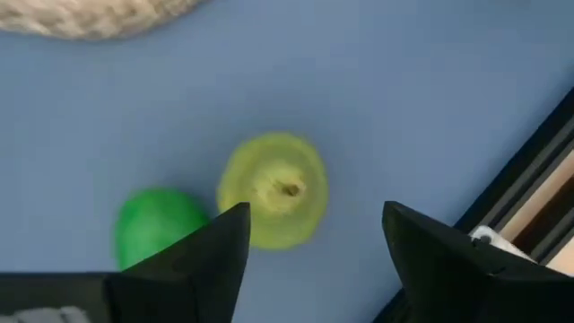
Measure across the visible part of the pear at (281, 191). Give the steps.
Physical span ≈ 8.8 cm
Endpoints: (217, 191), (328, 191)
Apparent span = 328 - 217 = 111 px
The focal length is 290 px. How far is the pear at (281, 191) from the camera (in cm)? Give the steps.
Depth = focal length * physical span / apparent span = 290 * 8.8 / 111 = 23.0 cm
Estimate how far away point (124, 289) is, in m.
0.038
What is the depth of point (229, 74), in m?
0.212
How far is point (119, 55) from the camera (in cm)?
20.6
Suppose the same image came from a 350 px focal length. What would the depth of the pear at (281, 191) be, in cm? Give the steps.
Depth = focal length * physical span / apparent span = 350 * 8.8 / 111 = 27.7 cm
